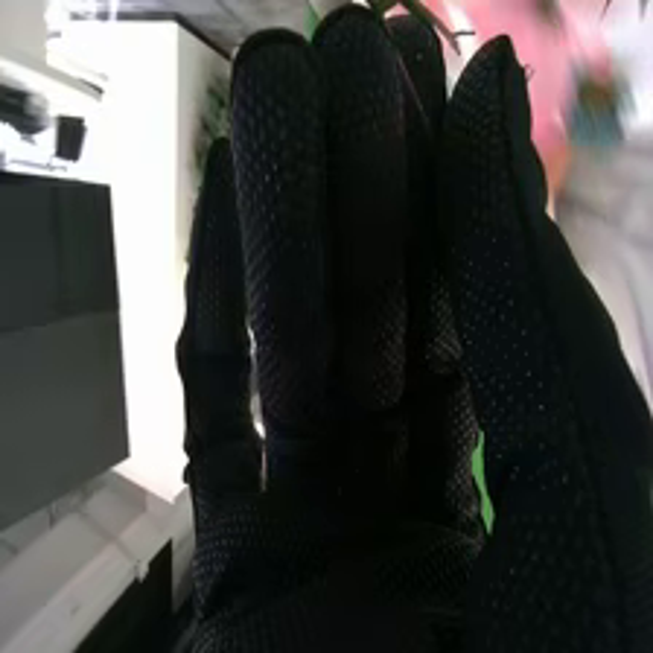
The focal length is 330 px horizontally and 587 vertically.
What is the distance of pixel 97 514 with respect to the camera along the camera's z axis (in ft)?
8.853

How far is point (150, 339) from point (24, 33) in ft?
4.142

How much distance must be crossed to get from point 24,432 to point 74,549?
2.463 metres

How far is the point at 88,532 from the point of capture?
2567mm

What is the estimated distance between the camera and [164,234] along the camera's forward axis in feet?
7.420

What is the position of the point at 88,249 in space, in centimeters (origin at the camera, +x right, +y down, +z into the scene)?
(-48.0, -8.4, 65.0)

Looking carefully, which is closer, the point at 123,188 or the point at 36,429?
the point at 36,429

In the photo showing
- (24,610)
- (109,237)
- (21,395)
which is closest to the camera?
(21,395)

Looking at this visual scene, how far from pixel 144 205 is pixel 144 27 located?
2.089 feet

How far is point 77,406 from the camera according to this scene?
2.154 ft

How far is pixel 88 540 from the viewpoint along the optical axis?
2.523 meters

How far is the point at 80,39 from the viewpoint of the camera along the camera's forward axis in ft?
7.181

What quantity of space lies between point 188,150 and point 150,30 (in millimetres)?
453

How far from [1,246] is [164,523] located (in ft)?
8.652

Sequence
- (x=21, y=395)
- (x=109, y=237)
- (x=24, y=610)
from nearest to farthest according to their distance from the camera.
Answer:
(x=21, y=395) < (x=109, y=237) < (x=24, y=610)

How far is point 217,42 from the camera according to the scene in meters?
2.205

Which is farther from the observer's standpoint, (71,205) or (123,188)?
(123,188)

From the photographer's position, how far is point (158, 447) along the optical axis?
2549mm

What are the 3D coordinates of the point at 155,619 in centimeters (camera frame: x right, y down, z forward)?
(-139.7, 133.6, 262.6)

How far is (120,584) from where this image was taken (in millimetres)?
2370

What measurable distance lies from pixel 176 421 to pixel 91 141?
4.075 ft

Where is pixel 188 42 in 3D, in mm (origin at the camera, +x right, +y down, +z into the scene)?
(-918, -1029, 2120)

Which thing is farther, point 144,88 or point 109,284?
point 144,88
